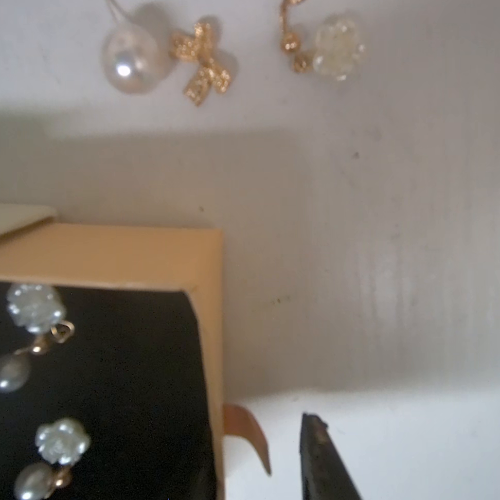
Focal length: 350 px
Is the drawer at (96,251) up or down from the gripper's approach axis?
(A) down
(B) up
(B) up
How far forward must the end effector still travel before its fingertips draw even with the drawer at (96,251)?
0.2 in.
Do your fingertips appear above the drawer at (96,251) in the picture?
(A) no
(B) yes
(A) no
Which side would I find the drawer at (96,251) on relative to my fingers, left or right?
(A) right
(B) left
(B) left
